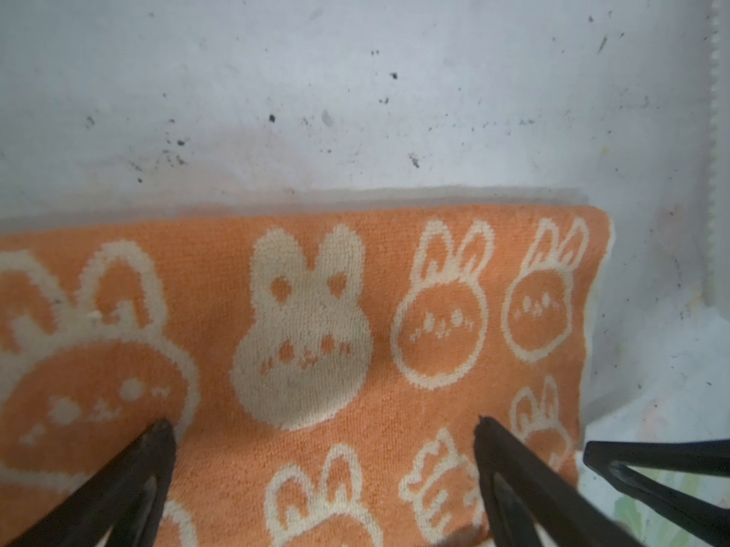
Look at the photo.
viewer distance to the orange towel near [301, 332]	10.3 cm
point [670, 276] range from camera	23.4 cm
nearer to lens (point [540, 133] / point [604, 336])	Point [540, 133]
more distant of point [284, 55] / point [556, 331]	Point [556, 331]
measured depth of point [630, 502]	24.0 cm
